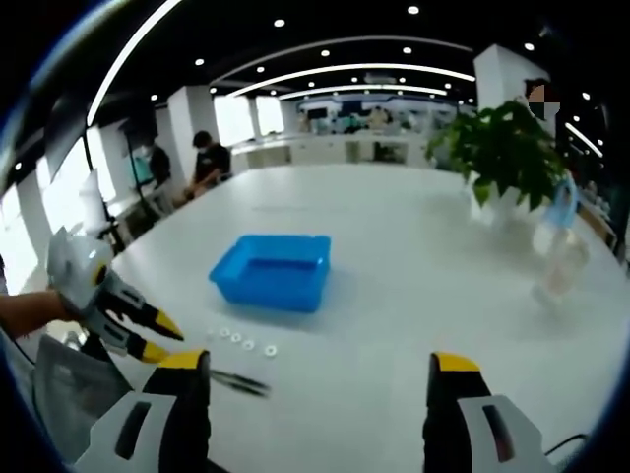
Estimate the distance from the camera to pixel (333, 95). Tell me briefly. Approximately 449.4 centimeters.
If I drew a straight line from pixel (153, 234) to pixel (154, 282), how long would it be? Tell me briefly. Approximately 37.1 centimeters.
Find the distance between pixel (439, 103) and the camera. Tell me briefly. Maybe 370.7 centimeters.
